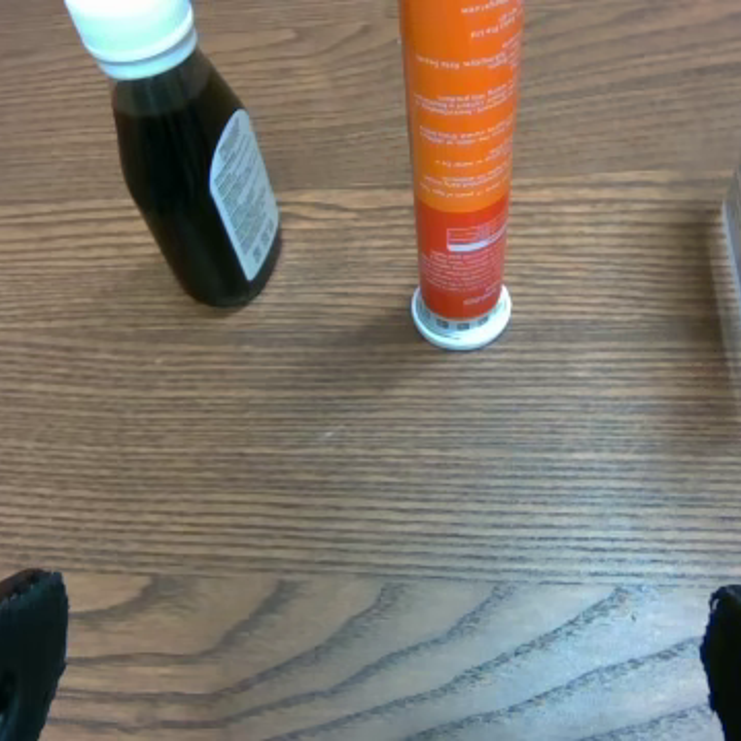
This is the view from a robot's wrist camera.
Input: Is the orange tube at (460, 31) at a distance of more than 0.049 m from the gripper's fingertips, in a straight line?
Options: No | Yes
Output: Yes
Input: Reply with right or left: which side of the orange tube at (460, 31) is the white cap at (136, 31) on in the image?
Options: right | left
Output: left
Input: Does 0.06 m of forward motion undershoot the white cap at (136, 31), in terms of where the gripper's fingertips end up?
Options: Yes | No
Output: Yes
